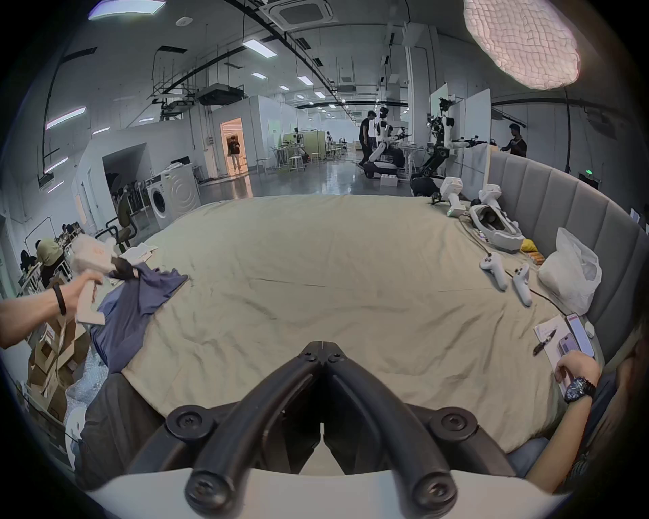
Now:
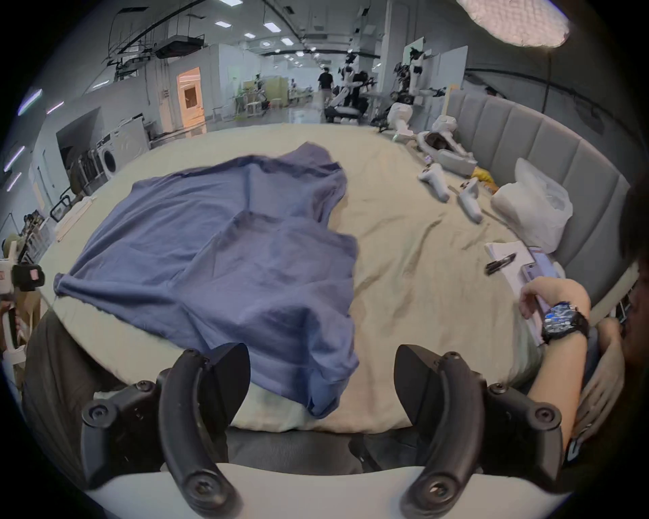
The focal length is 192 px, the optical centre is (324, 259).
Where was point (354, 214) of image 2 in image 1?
[445, 320]
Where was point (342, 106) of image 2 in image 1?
[380, 162]
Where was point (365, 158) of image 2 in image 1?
[436, 247]
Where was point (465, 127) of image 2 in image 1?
[508, 193]
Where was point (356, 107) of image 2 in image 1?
[393, 161]
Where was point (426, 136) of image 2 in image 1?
[478, 211]
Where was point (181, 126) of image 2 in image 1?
[225, 174]
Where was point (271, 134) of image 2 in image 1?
[338, 210]
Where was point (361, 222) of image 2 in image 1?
[451, 328]
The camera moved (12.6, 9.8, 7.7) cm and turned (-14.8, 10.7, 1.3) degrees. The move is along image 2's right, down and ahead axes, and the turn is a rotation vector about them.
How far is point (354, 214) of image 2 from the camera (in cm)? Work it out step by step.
Match in image 1: (445, 320)
Lens distortion: too large to triangulate
Estimated depth: about 29.9 cm
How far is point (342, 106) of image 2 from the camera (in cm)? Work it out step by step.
Match in image 1: (380, 162)
Lens distortion: too large to triangulate
Estimated depth: about 300.9 cm
